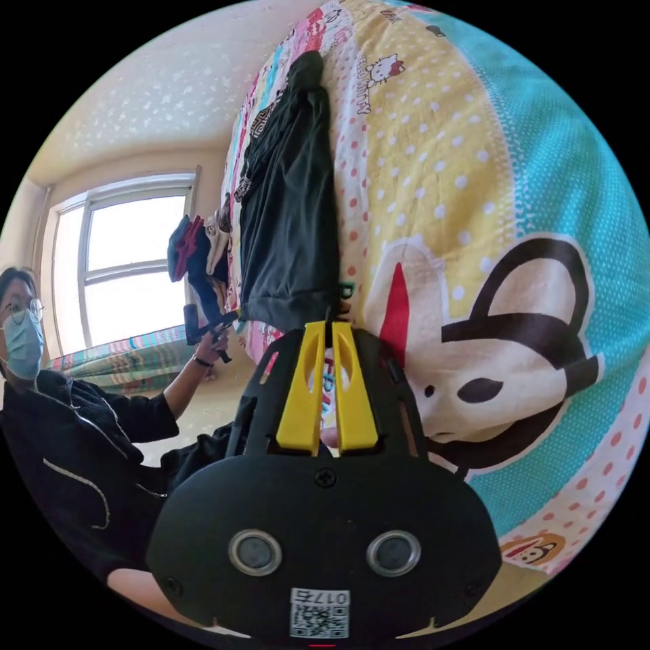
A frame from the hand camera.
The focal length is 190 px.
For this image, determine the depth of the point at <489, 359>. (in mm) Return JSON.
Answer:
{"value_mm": 69}
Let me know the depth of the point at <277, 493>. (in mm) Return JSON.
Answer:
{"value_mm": 40}
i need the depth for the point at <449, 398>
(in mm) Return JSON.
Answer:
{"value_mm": 82}
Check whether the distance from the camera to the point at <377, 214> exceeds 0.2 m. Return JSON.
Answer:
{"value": false}
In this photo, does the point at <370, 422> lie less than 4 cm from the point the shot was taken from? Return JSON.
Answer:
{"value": false}
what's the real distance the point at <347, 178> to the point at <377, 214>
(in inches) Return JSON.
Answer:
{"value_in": 2.0}
